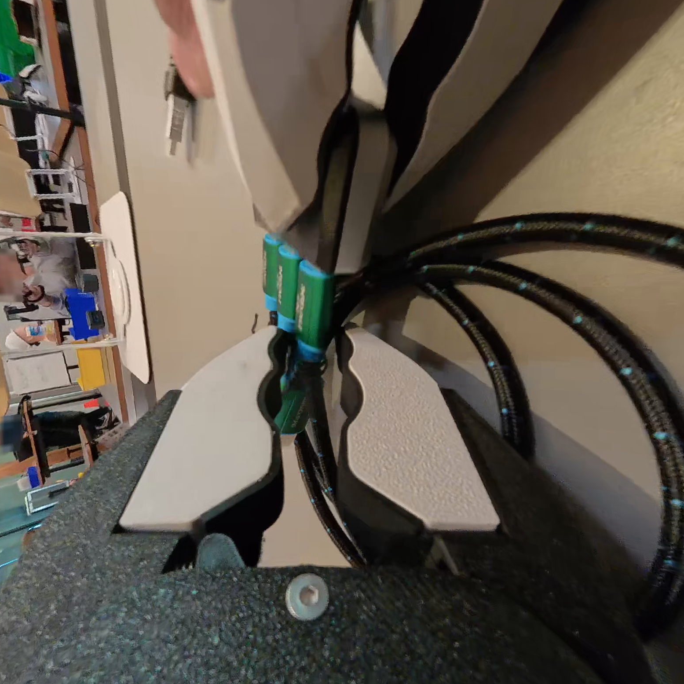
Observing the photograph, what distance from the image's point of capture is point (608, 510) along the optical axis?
0.317ft

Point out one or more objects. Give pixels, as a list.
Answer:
- cables (574, 299)
- green plug (290, 411)

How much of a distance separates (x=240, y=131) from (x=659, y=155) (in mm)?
88

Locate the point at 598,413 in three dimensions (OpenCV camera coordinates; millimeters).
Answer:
(65, 18, 96)

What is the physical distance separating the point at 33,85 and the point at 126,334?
1.866 metres

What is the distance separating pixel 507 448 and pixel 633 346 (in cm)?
3.8

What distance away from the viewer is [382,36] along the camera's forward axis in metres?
0.107

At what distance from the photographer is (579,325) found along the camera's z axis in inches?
3.64

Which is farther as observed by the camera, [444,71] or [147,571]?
[444,71]

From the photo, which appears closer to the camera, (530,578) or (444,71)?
(530,578)

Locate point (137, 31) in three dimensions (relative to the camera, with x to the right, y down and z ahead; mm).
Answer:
(-170, -255, 288)

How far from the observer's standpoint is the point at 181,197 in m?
0.270

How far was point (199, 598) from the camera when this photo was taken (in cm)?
4.6

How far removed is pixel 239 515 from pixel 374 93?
0.144 meters

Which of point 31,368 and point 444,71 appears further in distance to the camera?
point 31,368

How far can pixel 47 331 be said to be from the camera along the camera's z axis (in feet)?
10.423

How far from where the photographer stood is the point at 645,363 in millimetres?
86

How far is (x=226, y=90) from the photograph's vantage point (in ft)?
0.211
